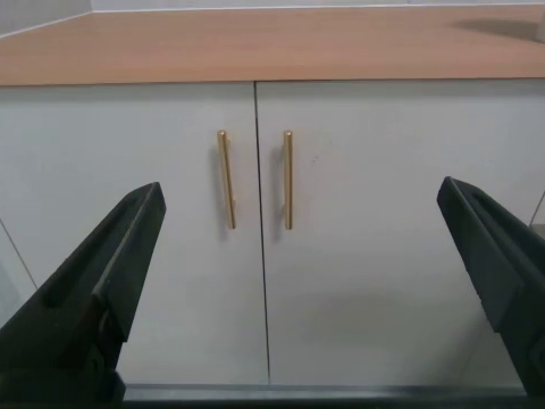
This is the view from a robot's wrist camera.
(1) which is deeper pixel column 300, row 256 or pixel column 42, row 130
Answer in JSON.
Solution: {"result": "pixel column 300, row 256"}
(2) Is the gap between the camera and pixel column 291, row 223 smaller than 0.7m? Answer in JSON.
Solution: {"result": true}
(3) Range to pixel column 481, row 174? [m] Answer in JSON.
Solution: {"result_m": 0.481}
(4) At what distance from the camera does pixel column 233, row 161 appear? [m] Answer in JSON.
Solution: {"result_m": 0.462}
